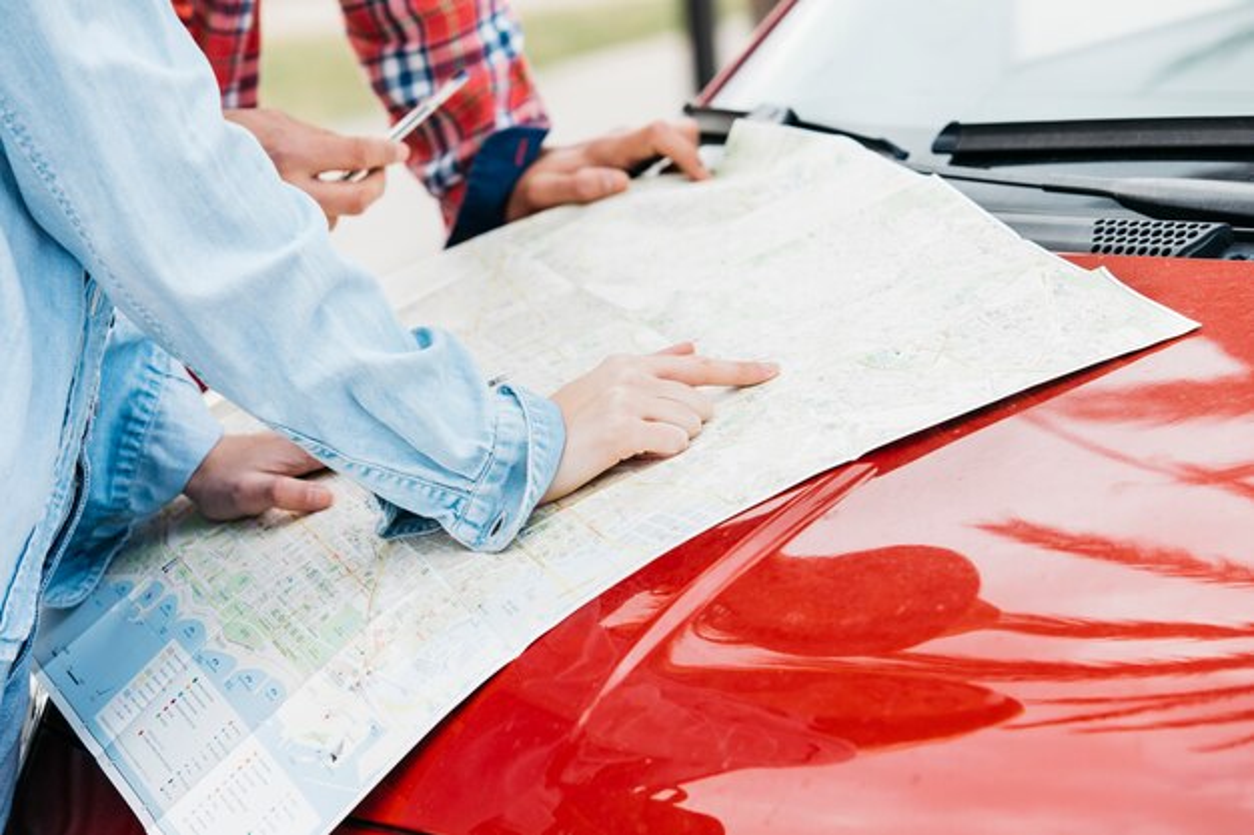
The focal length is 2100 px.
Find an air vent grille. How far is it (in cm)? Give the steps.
Pixel: (1152, 237)
Edge pixels: (1092, 239), (1226, 229)
Size in the image = sqrt((1226 - 1092)^2 + (239 - 229)^2) = 134 px
Actual size: about 14.0 cm
Depth = focal length * actual size / size in the image = 2100 * 14.0 / 134 = 219.4 cm
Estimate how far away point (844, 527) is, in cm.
190.9
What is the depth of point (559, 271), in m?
2.516
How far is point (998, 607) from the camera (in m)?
1.770
